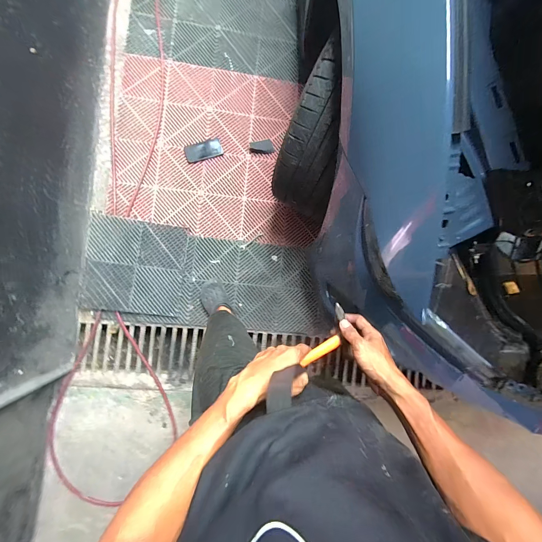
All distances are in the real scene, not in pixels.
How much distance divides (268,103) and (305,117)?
74.3cm

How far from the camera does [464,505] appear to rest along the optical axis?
0.331 metres

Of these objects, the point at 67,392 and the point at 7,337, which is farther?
the point at 67,392

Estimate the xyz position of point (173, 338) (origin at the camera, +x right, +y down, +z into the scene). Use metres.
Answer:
(-0.443, 0.308, 1.263)

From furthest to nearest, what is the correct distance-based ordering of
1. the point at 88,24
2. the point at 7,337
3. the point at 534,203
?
the point at 88,24
the point at 7,337
the point at 534,203

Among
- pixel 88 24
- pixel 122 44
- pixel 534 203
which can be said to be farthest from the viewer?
pixel 122 44

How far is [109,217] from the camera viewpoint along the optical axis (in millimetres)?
1221

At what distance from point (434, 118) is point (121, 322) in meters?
1.288

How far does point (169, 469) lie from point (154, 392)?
1.041m

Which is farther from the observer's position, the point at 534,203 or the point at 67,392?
the point at 67,392

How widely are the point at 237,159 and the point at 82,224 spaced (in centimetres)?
73.9

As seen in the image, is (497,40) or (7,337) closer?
(497,40)

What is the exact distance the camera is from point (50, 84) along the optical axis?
974mm

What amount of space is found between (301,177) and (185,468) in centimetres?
76.6

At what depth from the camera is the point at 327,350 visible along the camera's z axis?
0.527m

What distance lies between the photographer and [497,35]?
57.6 cm

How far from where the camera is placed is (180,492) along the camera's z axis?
31.9cm

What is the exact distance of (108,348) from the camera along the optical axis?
4.092ft

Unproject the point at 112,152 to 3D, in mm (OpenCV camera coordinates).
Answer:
(-721, -542, 1269)

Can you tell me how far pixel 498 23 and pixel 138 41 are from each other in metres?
1.465

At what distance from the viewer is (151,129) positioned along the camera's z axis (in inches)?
50.96

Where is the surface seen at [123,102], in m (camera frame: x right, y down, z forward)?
(-0.686, -0.785, 1.293)

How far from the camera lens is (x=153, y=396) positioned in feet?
4.044
